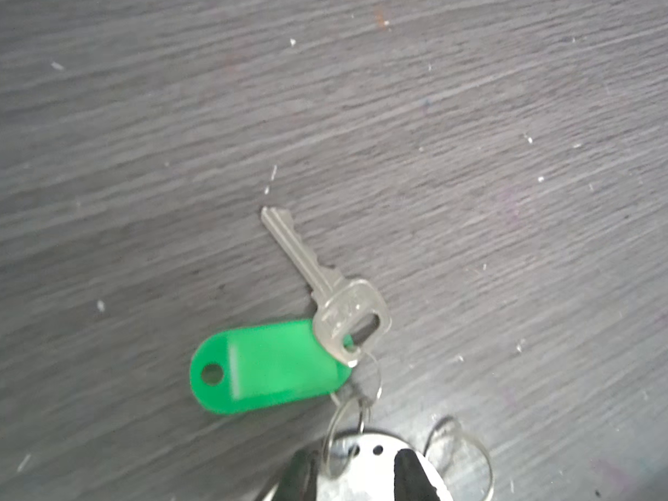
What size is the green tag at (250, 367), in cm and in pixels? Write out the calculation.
Actual span ≈ 4.1 cm
Edges: (190, 380), (327, 352)
Span in pixels = √((327 − 190)² + (380 − 352)²) = 140 px
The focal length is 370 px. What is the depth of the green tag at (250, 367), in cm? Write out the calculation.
Depth = focal length × actual span ÷ span in pixels = 370 × 4.1 ÷ 140 = 10.8 cm
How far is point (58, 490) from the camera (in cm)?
10.0
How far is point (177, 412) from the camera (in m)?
0.108
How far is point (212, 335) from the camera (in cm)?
10.9
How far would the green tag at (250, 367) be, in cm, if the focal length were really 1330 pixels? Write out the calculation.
Depth = focal length × actual span ÷ span in pixels = 1330 × 4.1 ÷ 140 = 38.9 cm
